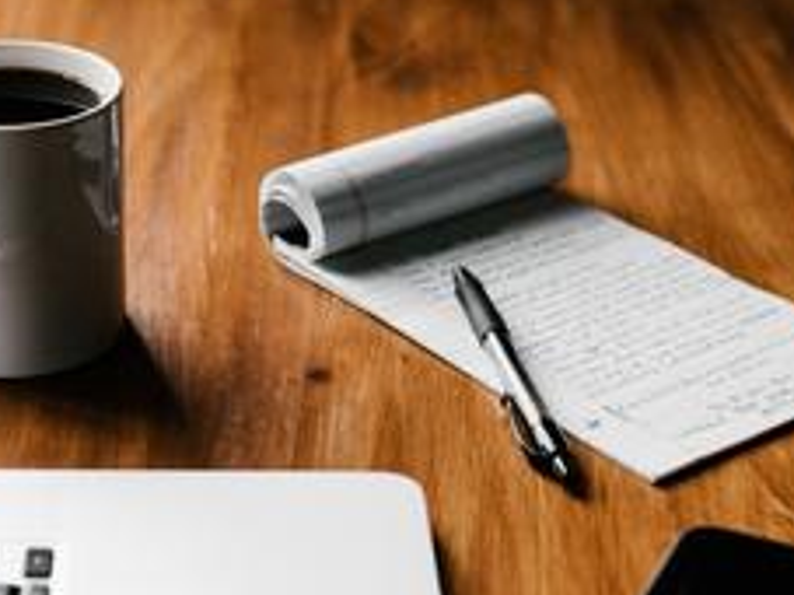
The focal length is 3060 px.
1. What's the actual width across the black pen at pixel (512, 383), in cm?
about 1 centimeter
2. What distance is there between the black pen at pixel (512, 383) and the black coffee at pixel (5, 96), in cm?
about 18 centimeters
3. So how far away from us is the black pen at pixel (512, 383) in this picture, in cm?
about 96 centimeters
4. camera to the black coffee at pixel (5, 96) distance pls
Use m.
about 0.96 meters
